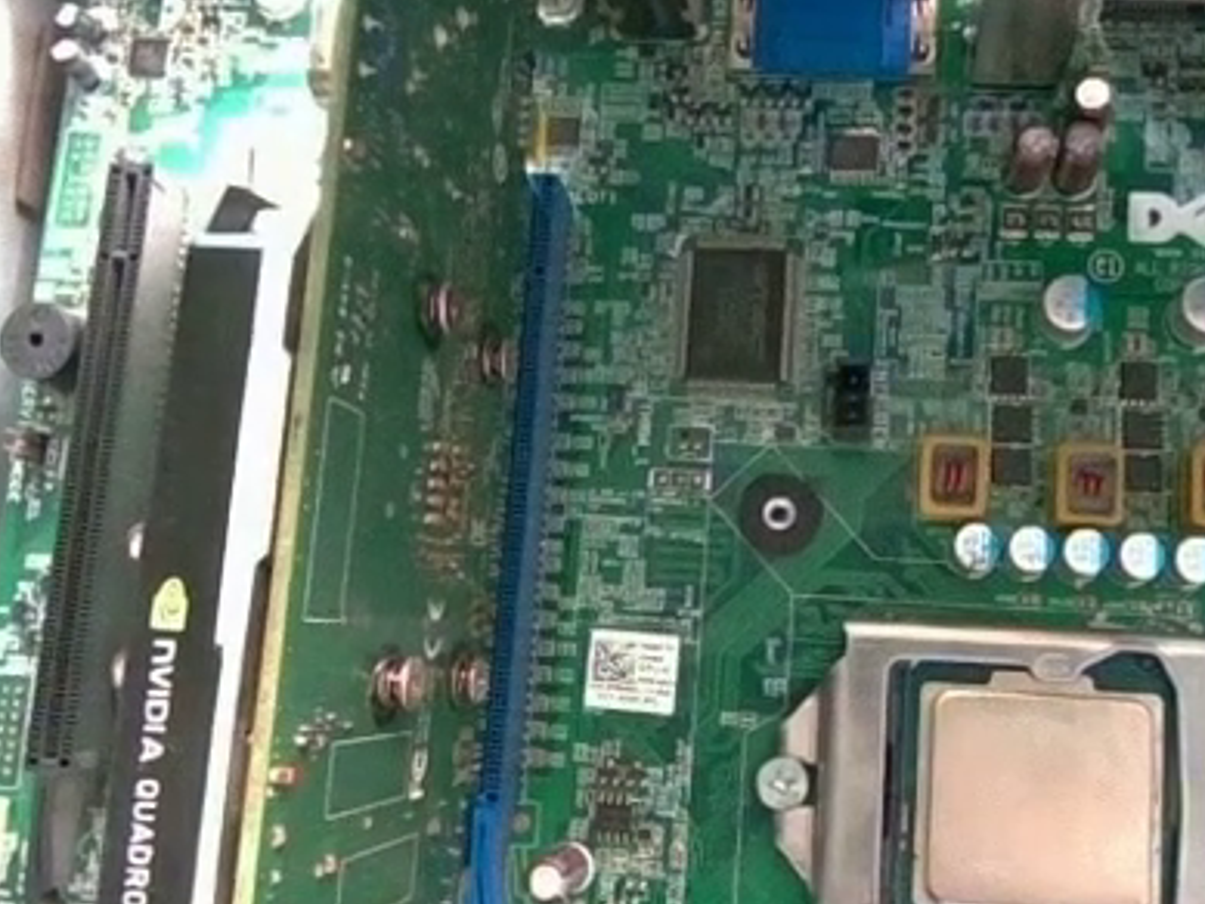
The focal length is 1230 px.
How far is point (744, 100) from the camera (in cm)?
18.6
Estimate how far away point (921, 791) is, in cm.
16.6
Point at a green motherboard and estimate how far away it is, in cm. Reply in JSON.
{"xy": [782, 113], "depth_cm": 18.5}
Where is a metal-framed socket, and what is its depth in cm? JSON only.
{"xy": [828, 797], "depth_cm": 16.7}
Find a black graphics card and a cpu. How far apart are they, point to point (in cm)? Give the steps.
Black graphics card: at (178, 766), depth ~ 10.7 cm
Cpu: at (1057, 803), depth ~ 16.3 cm
Difference in the image plane ~ 9.3 cm
Depth difference = 16.3 - 10.7 = 5.6 cm
Straight-line distance = sqrt(difference in the image plane**2 + depth difference**2) = sqrt(9.3**2 + 5.6**2) = 10.9 cm
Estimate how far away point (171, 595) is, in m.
0.109
